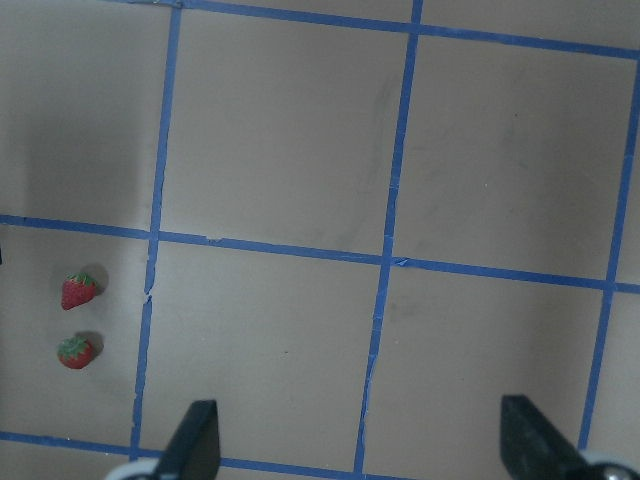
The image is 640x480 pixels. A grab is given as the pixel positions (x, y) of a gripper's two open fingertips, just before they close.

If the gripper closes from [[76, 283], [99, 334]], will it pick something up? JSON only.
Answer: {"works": false, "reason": "finger_hits_object"}

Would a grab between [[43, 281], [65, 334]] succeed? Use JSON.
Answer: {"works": false, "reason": "misses"}

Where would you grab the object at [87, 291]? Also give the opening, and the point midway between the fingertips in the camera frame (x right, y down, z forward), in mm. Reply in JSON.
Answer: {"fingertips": [[74, 265], [92, 311]], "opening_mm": 51, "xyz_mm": [-247, 49, 481]}

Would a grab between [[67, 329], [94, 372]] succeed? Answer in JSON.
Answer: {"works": true}

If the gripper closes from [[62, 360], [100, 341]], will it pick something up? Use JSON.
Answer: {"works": true}

